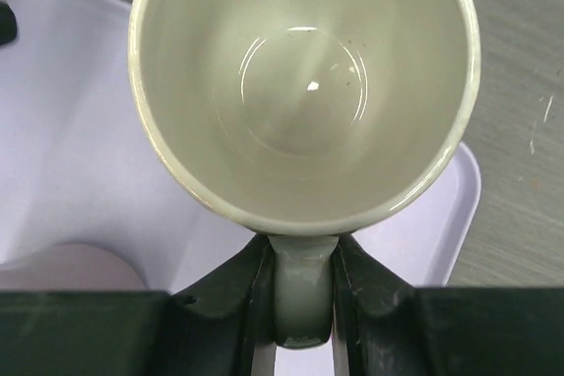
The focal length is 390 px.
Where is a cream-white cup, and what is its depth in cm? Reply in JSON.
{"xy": [305, 74], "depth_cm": 15.0}
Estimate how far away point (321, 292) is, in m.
0.103
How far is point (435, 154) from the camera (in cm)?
9.3
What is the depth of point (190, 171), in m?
0.089
